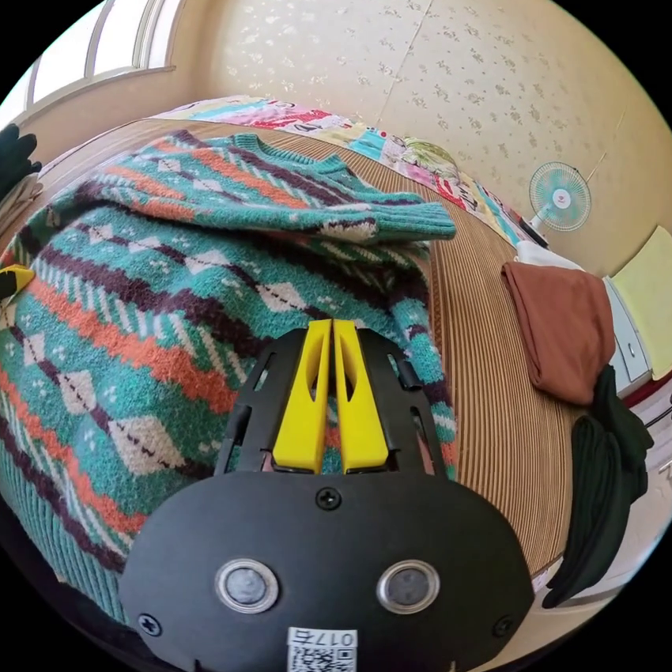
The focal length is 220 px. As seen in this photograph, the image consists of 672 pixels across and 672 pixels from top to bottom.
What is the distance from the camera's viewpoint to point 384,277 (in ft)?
0.73

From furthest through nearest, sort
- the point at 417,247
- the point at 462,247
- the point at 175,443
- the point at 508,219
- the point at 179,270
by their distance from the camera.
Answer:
the point at 508,219
the point at 462,247
the point at 417,247
the point at 179,270
the point at 175,443

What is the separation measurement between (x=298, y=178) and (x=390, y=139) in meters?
1.03

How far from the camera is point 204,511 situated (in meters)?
0.04

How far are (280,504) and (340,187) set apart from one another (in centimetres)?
35.3

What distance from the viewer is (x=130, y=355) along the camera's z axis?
0.350 ft

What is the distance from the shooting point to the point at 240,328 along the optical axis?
149 millimetres

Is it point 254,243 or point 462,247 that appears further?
point 462,247

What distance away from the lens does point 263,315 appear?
16.4cm

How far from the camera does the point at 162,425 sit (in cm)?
9.6

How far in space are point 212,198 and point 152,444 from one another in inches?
9.20

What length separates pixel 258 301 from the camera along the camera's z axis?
0.17 metres

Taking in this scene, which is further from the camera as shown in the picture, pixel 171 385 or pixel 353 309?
pixel 353 309

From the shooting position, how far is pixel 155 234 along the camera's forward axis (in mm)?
161

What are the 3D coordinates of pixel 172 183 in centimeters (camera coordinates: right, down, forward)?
(-20.1, -18.9, 19.2)

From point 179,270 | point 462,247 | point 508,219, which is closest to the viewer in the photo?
point 179,270

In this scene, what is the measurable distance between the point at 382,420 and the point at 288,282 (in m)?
0.15

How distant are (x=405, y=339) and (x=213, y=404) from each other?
6.16 inches

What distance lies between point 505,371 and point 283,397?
0.972 ft

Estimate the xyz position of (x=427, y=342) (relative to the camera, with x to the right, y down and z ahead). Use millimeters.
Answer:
(77, 6, 181)

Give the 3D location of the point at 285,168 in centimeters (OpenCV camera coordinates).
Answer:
(-7.1, -24.2, 26.6)

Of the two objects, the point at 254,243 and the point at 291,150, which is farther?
the point at 291,150

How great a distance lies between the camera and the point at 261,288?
17.0cm
